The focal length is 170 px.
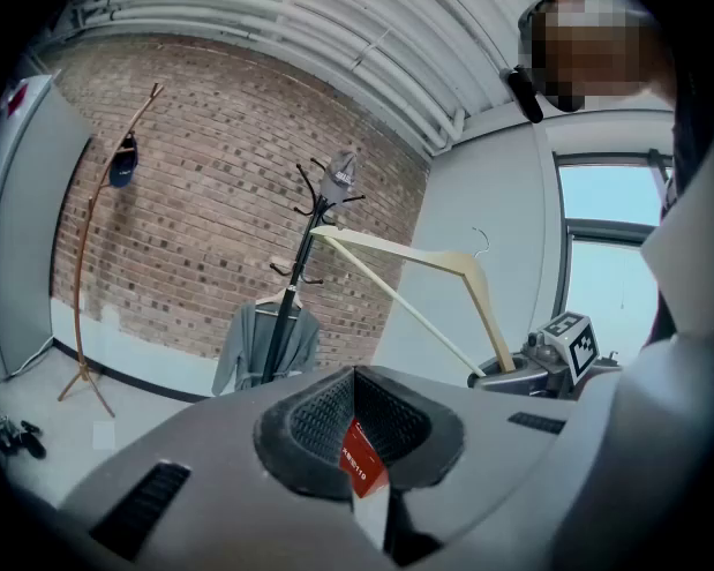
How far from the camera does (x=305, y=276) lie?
3.686ft

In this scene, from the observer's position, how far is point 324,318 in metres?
1.25

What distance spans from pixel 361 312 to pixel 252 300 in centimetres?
81.7

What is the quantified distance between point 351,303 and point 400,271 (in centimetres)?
56.1

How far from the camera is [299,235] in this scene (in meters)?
1.06

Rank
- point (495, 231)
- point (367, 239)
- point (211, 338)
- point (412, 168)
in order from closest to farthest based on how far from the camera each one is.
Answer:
1. point (367, 239)
2. point (211, 338)
3. point (495, 231)
4. point (412, 168)

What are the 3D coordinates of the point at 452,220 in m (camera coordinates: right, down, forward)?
(0.809, -0.542, 1.315)

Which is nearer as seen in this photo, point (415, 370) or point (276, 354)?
point (276, 354)

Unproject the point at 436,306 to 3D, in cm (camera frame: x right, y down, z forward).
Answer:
(61.5, 16.3, 128.1)

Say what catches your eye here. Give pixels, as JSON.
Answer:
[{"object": "small red label", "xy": [360, 458]}]

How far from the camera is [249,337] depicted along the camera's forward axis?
0.79m

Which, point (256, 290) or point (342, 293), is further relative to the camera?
point (342, 293)

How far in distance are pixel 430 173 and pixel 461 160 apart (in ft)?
1.14

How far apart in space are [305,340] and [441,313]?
98.2 centimetres

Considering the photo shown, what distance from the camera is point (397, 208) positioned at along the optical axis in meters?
1.42

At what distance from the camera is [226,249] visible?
0.85 m

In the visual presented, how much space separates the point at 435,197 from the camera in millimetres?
1482

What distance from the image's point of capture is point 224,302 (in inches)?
34.95
